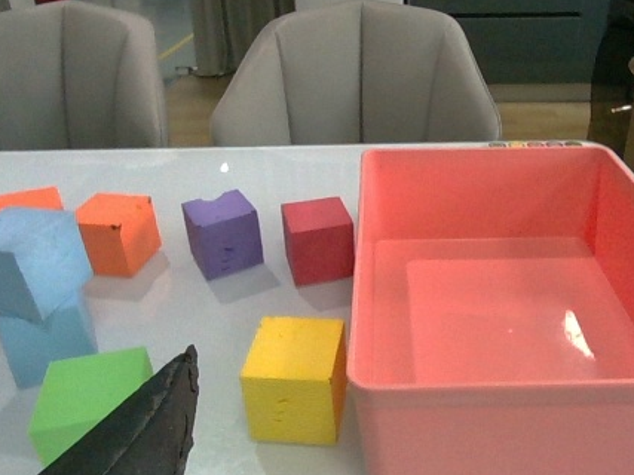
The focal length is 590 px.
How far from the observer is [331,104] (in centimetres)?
108.4

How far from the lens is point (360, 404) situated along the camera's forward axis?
0.321m

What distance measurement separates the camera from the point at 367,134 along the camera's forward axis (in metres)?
1.095

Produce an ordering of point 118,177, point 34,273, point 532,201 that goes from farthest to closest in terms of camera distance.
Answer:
point 118,177, point 532,201, point 34,273

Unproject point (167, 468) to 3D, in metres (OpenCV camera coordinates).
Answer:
(-0.022, 0.034, 0.090)

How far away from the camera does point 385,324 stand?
1.692ft

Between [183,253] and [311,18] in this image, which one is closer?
[183,253]

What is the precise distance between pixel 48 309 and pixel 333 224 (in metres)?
0.242

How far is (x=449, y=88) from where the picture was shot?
38.97 inches

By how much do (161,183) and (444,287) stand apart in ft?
1.405

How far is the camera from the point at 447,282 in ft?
1.834

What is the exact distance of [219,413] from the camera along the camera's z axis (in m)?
0.445

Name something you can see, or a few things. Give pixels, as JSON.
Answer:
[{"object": "pink bin", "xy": [548, 385]}]

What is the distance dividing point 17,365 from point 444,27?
0.845 meters

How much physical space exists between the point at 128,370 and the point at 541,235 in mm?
430

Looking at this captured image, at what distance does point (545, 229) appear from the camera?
0.608 meters

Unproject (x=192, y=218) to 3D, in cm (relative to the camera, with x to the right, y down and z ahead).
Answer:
(-11.8, -1.8, 57.7)

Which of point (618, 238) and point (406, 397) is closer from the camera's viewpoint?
point (406, 397)
